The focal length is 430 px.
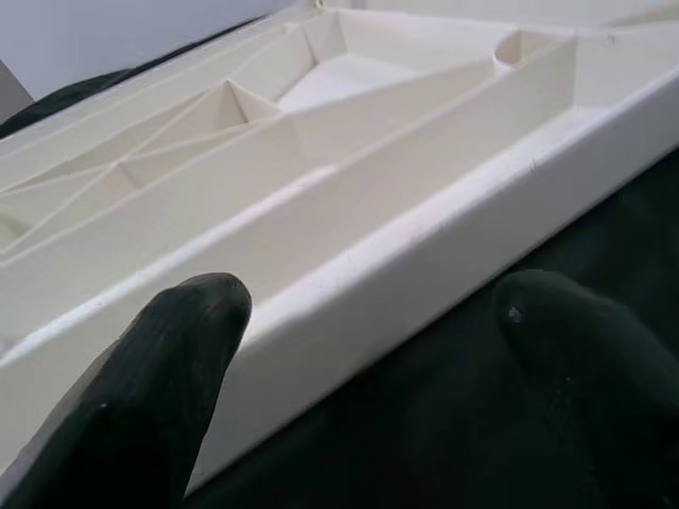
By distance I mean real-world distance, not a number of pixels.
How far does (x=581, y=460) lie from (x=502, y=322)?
3.1cm

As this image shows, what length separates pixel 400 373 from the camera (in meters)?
0.140

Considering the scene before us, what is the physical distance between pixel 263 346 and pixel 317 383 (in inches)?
1.17

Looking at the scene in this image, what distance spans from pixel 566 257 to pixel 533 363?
0.083m

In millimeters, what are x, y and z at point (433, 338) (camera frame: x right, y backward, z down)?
(32, -147, 31)

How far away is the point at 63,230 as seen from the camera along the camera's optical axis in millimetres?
174

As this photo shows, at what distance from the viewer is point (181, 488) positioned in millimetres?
68

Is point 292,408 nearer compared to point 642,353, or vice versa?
point 642,353

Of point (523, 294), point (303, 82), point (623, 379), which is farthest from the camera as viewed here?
point (303, 82)

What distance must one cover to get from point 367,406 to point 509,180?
0.083 m

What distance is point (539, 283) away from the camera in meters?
0.088

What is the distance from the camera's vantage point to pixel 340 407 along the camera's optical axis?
0.137 m

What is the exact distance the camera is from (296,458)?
0.127 m

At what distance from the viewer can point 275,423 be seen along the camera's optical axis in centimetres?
12.8

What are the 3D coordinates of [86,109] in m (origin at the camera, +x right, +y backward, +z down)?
(-0.178, -0.301, -0.098)

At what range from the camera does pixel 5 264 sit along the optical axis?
0.544 ft

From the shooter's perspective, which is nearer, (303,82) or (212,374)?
(212,374)

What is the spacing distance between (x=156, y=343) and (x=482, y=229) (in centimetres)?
10.1

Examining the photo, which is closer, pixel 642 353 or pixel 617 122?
pixel 642 353

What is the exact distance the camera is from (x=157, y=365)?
6.2cm

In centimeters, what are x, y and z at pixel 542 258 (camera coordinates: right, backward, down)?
(7.4, -15.6, 0.3)

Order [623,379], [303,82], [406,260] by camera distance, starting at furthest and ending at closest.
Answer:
[303,82], [406,260], [623,379]
